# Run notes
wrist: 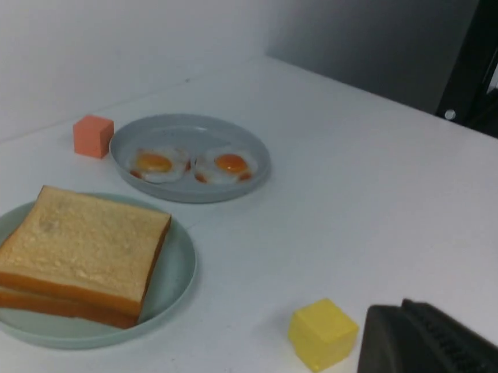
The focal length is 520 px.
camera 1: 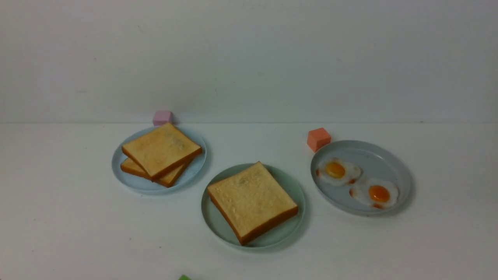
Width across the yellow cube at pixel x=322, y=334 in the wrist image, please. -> 48 mm
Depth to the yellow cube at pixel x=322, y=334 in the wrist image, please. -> 367 mm
